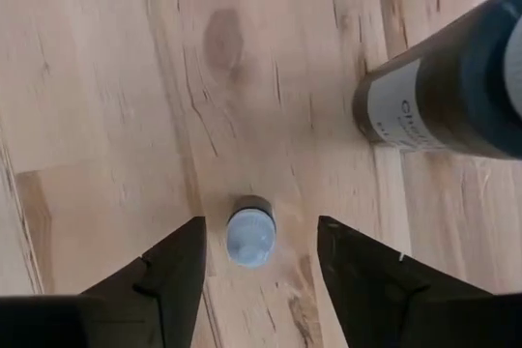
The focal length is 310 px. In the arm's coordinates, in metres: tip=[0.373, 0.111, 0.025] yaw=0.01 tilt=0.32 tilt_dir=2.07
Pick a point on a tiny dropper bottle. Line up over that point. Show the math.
Tiny dropper bottle: at (250, 238)
Where the gripper would land: (265, 227)
Offset right in the image ~ -0.004 m
Offset up in the image ~ -0.002 m
Image right, in the arm's axes = (cos(yaw), sin(yaw)) = (cos(0.01), sin(0.01)) = (1.000, 0.010)
Image up, in the arm's axes = (-sin(yaw), cos(yaw)) = (-0.010, 1.000)
Move = offset right * image right + offset up * image up = -0.004 * (1.000, 0.010) + (-0.002) * (-0.010, 1.000) = (-0.004, -0.002) m
New position = tip + move = (0.373, 0.111) + (-0.004, -0.002) = (0.369, 0.109) m
Distance to move = sqrt((-0.004)**2 + (-0.002)**2) = 0.004 m
Already lined up (within 0.02 m)? 0.004 < 0.02, so yes
